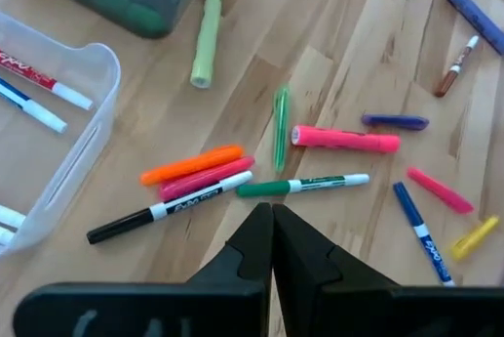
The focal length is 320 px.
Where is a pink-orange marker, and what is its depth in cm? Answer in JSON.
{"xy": [443, 191], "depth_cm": 34.0}
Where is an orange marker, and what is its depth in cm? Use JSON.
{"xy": [226, 153], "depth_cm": 27.3}
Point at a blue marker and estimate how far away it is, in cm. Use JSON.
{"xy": [416, 222], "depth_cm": 31.8}
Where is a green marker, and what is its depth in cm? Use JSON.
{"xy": [285, 187], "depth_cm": 28.1}
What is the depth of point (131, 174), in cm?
25.2
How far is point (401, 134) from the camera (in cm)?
35.3
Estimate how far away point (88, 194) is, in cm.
23.8
